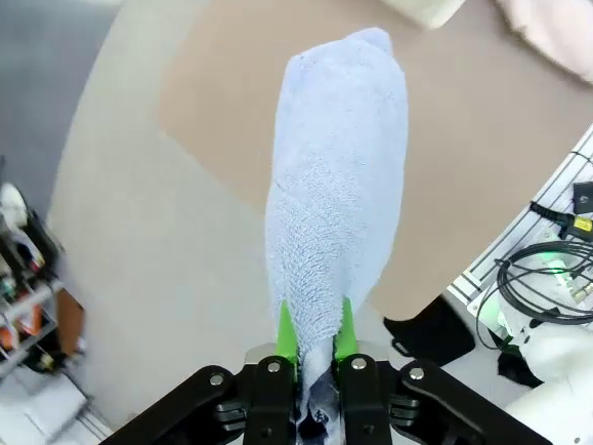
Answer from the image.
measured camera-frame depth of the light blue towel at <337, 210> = 156 millimeters
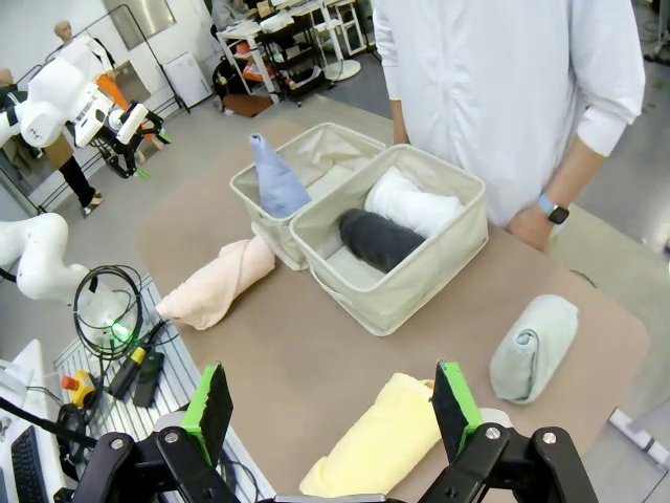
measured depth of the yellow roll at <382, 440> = 441 millimeters
